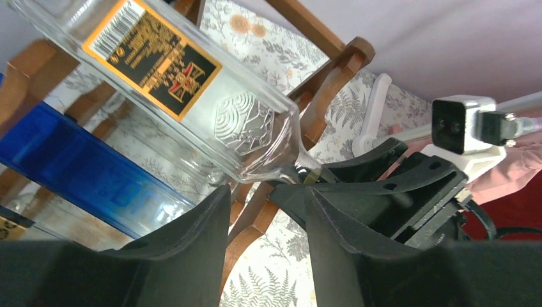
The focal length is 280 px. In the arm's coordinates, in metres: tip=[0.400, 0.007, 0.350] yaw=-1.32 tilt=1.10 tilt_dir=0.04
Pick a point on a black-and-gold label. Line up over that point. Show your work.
Black-and-gold label: at (140, 47)
Spot straight below the gripper: (191, 201)
Gap right in the picture ≈ -0.072 m
Gap up in the picture ≈ 0.088 m
Picture right, in the arm's axes = (cos(yaw), sin(yaw)) = (cos(-1.32), sin(-1.32)) = (0.248, -0.969)
Picture up, in the arm's axes = (-sin(yaw), cos(yaw)) = (0.969, 0.248)
Move = gap right × picture right + gap up × picture up = -0.072 × (0.248, -0.969) + 0.088 × (0.969, 0.248) = (0.067, 0.092) m
New position = tip + move = (0.400, 0.007) + (0.067, 0.092) = (0.467, 0.099) m
Distance to move = √(0.067² + 0.092²) = 0.114 m
Already lined up (within 0.02 m)? 0.114 ≥ 0.02, so no
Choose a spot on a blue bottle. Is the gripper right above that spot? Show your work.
Blue bottle: at (51, 150)
Spot straight below the gripper: (191, 201)
Gap right in the picture ≈ -0.147 m
Gap up in the picture ≈ 0.040 m
Picture right, in the arm's axes = (cos(yaw), sin(yaw)) = (cos(-1.32), sin(-1.32)) = (0.248, -0.969)
Picture up, in the arm's axes = (-sin(yaw), cos(yaw)) = (0.969, 0.248)
Move = gap right × picture right + gap up × picture up = -0.147 × (0.248, -0.969) + 0.040 × (0.969, 0.248) = (0.002, 0.152) m
New position = tip + move = (0.400, 0.007) + (0.002, 0.152) = (0.402, 0.159) m
Distance to move = √(0.002² + 0.152²) = 0.152 m
Lined up (within 0.02 m)? 0.152 ≥ 0.02, so no
